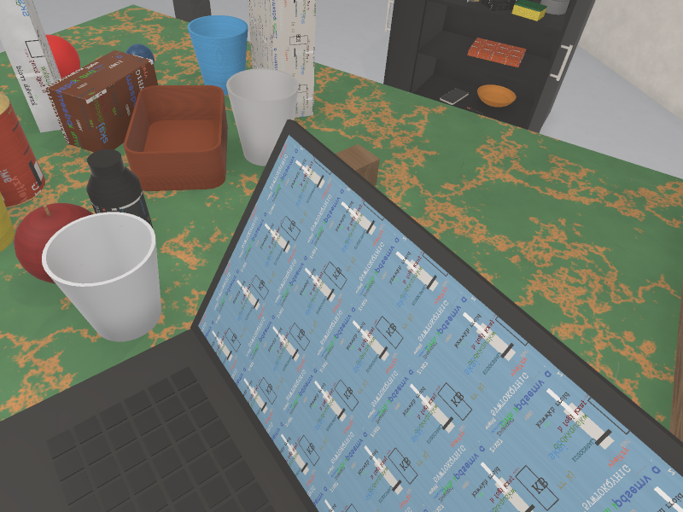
* **deeper object, the cup seen at x=104, y=259 vs the bin seen at x=178, y=130:** bin
* **depth reading for the box seen at x=101, y=100 (meters):** 0.59
* **depth to the surface at x=409, y=373 (meters):** 0.29
* **camera distance the surface at x=661, y=217 minus the surface at x=81, y=311 (meters):** 0.21
* **depth of the surface at x=565, y=101 (meters):** 2.41
